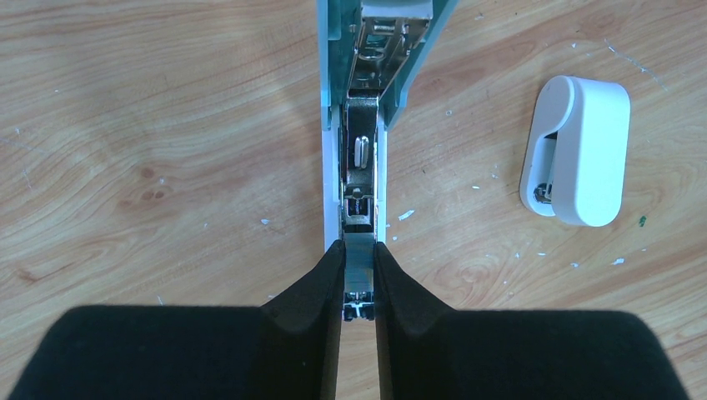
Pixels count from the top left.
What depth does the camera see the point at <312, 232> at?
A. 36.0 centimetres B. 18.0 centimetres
B.
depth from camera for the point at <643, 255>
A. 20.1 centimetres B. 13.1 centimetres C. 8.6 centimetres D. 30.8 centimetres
A.
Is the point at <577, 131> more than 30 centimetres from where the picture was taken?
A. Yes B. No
B.
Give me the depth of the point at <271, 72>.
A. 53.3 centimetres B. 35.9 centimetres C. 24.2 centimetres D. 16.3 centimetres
D.
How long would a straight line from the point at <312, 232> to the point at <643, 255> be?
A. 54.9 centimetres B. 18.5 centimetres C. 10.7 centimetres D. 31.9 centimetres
B.
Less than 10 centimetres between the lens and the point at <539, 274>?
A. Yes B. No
B.
